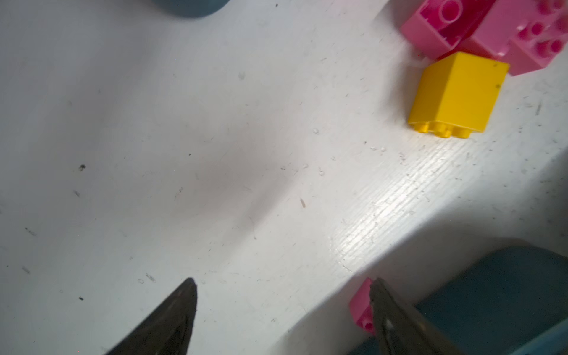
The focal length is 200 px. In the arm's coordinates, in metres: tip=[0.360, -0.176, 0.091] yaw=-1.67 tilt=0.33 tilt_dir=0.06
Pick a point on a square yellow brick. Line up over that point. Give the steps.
Square yellow brick: at (460, 82)
Going straight down, the gripper lands at: (286, 222)
Offset right in the image ~ 0.109 m
Offset up in the image ~ 0.097 m
Image right, in the arm's axes = (cos(yaw), sin(yaw)) = (cos(-1.67), sin(-1.67)) = (-0.099, -0.995)
Image up, in the arm's axes = (-sin(yaw), cos(yaw)) = (0.995, -0.099)
Move = offset right * image right + offset up * image up = 0.109 * (-0.099, -0.995) + 0.097 * (0.995, -0.099) = (0.086, -0.118) m
New position = tip + move = (0.360, -0.176) + (0.086, -0.118) = (0.446, -0.294) m
Distance to move = sqrt(0.086**2 + (-0.118)**2) = 0.146 m
Lined up before moving (within 0.02 m)? 0.146 >= 0.02, so no
